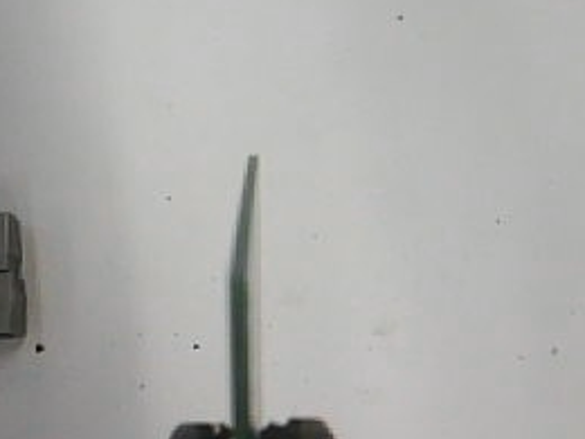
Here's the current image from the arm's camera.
[INFO] viewer distance to the surface at (x=138, y=388) (inches): 12.8
[INFO] Euclidean the surface at (x=223, y=296)–the surface at (x=352, y=401) (inches): 2.0
[INFO] estimated depth of the surface at (x=352, y=401) (inches): 12.6
[INFO] lens-to-surface at (x=480, y=255) distance (inches): 13.0
[INFO] the surface at (x=223, y=296) distance from viewpoint (inches): 13.1
[INFO] the surface at (x=403, y=406) camera range (inches): 12.6
